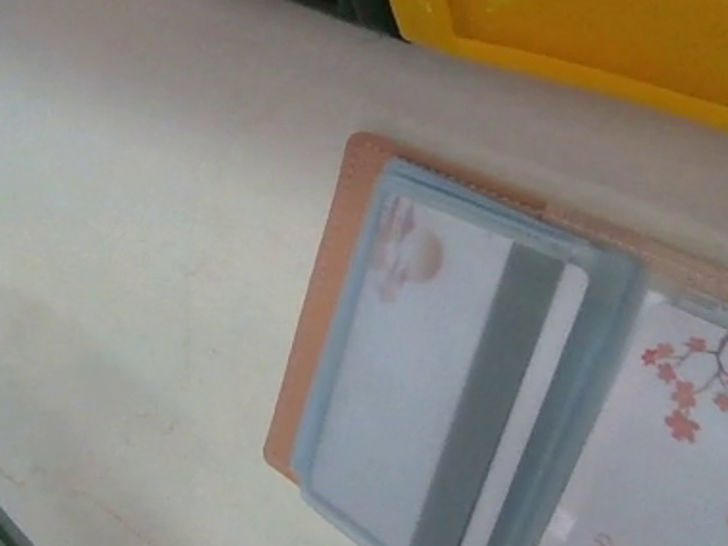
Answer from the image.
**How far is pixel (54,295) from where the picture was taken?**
approximately 32 cm

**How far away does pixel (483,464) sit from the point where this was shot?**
approximately 17 cm

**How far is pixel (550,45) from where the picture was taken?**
approximately 14 cm

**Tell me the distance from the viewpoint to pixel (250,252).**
approximately 24 cm

